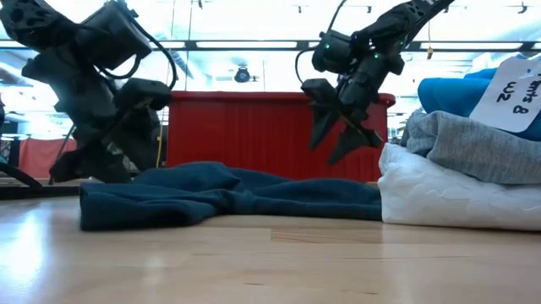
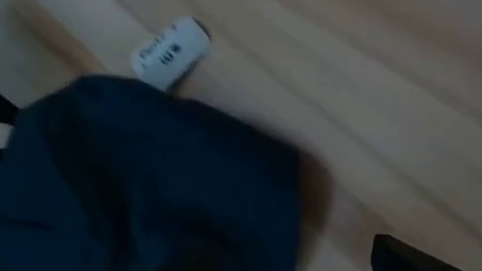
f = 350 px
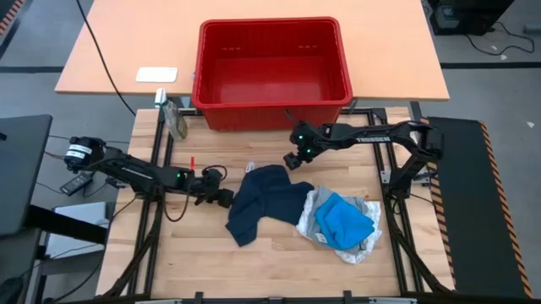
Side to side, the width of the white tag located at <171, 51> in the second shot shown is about three centimetres.
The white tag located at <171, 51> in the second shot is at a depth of twenty-two centimetres.
